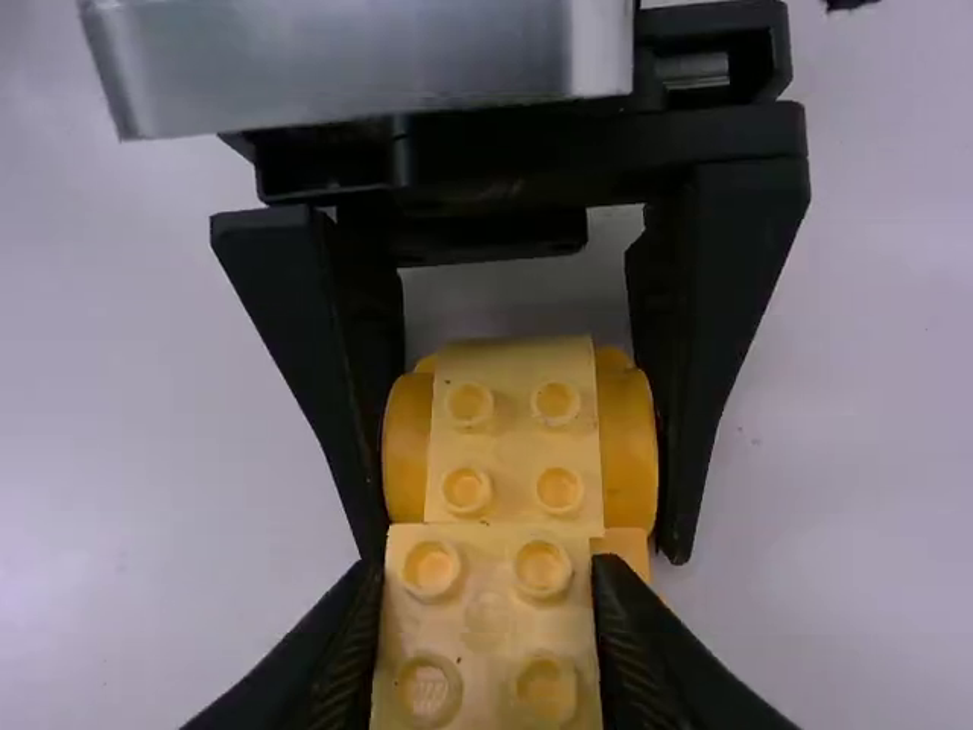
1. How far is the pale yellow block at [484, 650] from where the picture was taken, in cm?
Approximately 8.6 centimetres
